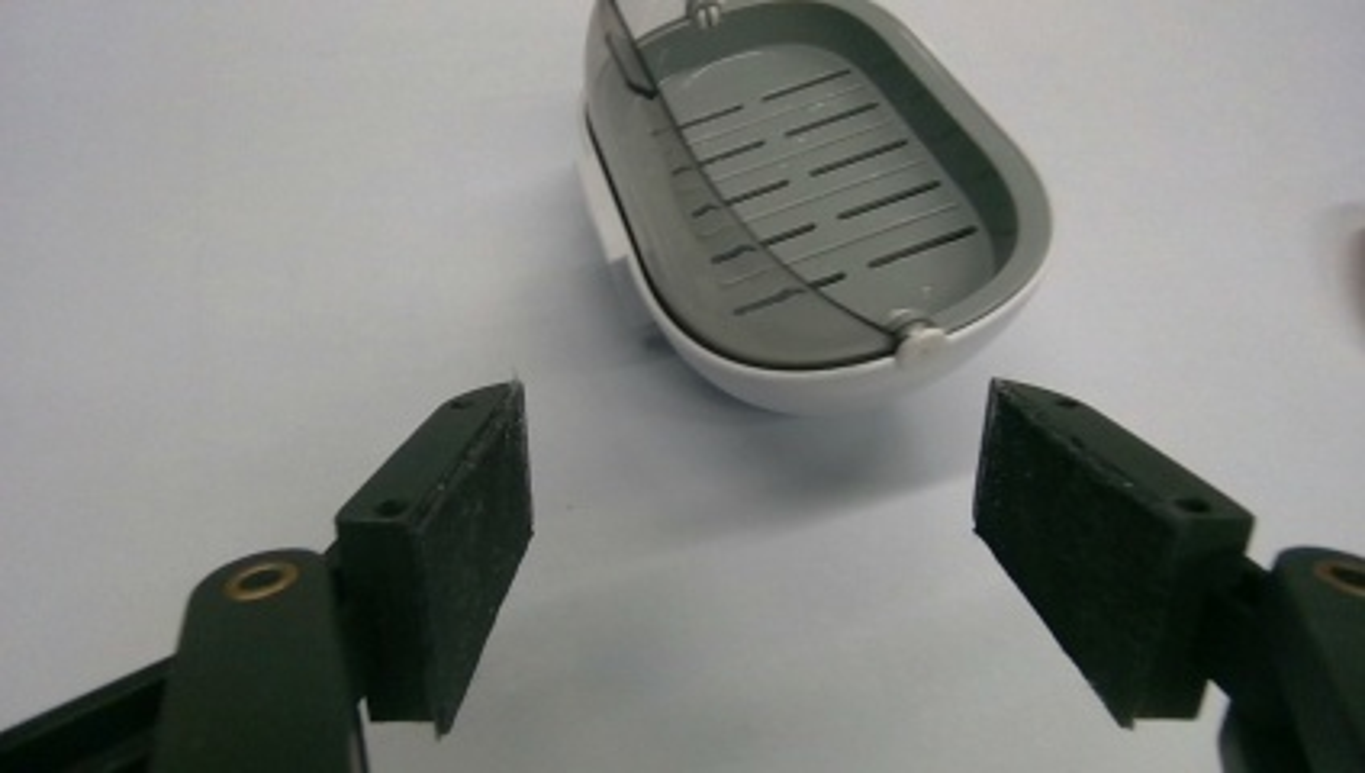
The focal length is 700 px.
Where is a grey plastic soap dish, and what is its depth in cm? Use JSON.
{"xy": [816, 201], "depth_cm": 16.9}
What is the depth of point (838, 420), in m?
0.17
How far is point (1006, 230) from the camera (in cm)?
14.5
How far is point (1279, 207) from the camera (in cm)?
25.0
